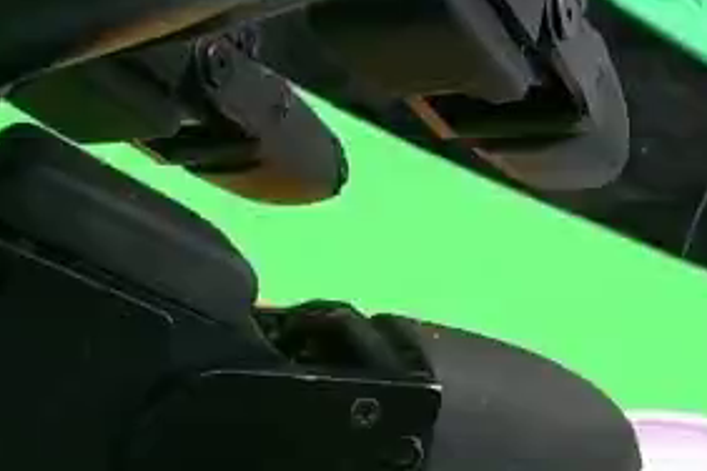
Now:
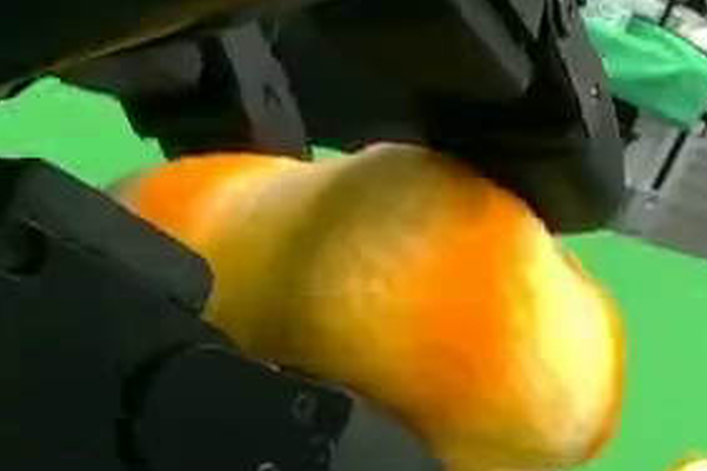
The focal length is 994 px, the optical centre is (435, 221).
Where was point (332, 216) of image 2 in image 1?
out of view
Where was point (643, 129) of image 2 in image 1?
out of view
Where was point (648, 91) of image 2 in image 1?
out of view
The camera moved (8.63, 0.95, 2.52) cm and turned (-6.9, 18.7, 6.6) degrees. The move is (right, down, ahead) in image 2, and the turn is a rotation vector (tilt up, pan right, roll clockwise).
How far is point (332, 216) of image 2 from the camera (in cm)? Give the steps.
Match in image 1: out of view, so can't triangulate
Estimated depth ≈ 13.7 cm
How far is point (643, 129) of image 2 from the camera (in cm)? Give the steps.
Match in image 1: out of view, so can't triangulate
Estimated depth ≈ 101.2 cm
